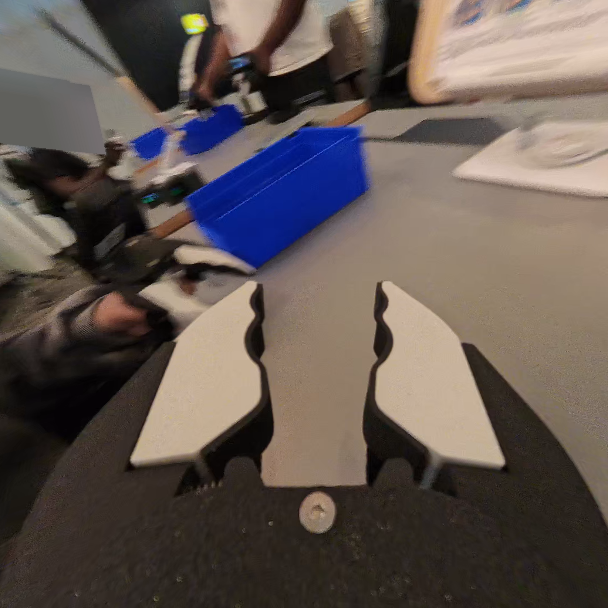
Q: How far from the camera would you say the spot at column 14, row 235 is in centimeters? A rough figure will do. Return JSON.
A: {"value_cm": 391}
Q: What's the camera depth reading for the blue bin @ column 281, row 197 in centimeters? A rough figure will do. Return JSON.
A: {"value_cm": 45}
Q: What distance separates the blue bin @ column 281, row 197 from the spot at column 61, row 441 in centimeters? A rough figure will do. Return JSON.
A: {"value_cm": 42}
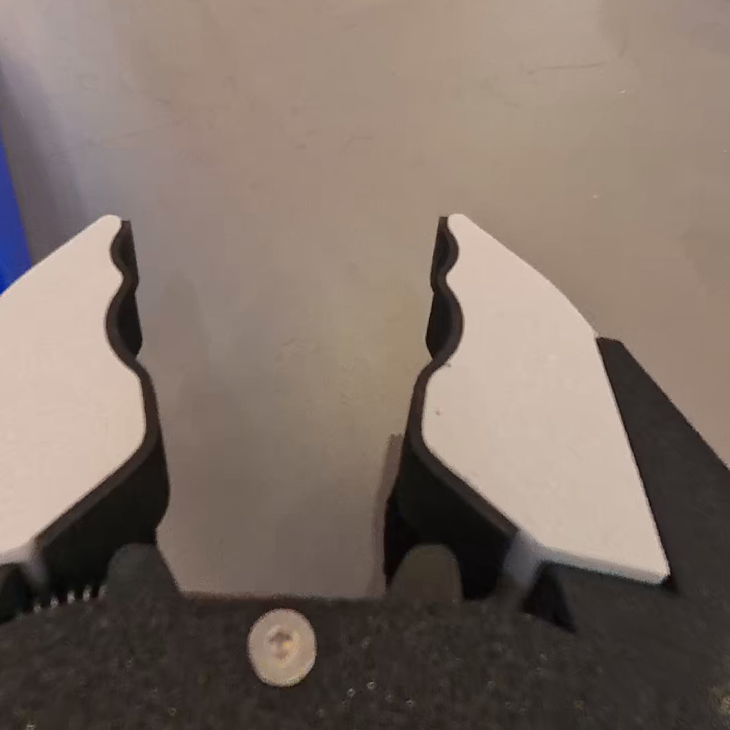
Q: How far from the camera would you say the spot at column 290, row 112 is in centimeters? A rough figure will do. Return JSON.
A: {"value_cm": 25}
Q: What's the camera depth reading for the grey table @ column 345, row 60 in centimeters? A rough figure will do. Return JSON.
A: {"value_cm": 26}
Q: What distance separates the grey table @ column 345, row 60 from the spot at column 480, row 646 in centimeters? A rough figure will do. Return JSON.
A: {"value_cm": 27}
